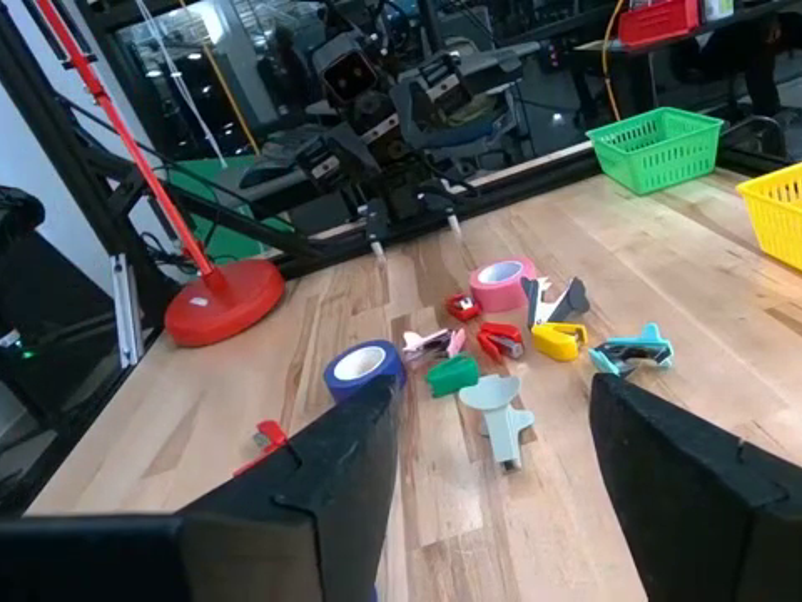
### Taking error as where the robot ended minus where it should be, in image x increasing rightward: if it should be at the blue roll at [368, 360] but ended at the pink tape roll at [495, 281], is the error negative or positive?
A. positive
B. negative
A

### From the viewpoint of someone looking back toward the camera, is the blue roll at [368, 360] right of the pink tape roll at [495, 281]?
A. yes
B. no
A

